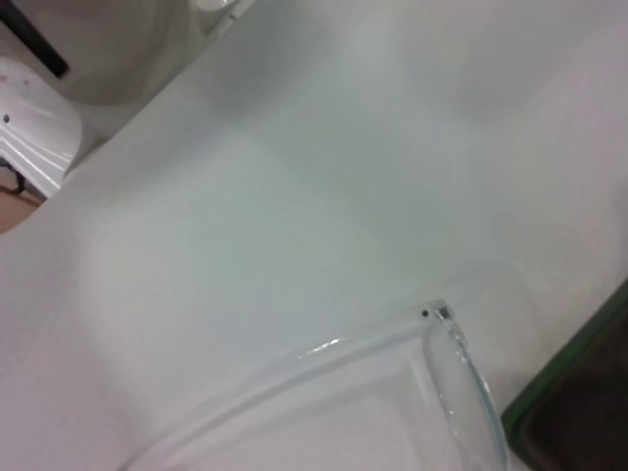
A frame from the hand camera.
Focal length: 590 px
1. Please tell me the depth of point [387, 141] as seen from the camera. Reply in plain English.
The distance from the camera to point [387, 141] is 9.4 inches.
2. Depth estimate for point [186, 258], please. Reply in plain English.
The scene depth at point [186, 258] is 9.3 inches.
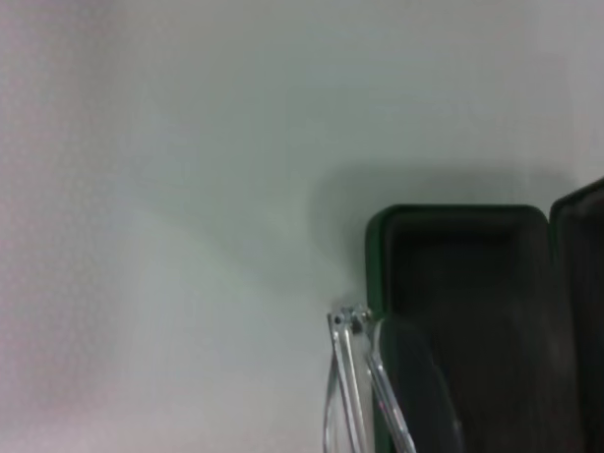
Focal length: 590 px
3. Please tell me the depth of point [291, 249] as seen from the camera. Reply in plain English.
The distance from the camera to point [291, 249] is 7.7 inches.
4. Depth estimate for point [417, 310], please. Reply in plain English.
The scene depth at point [417, 310] is 7.9 inches.
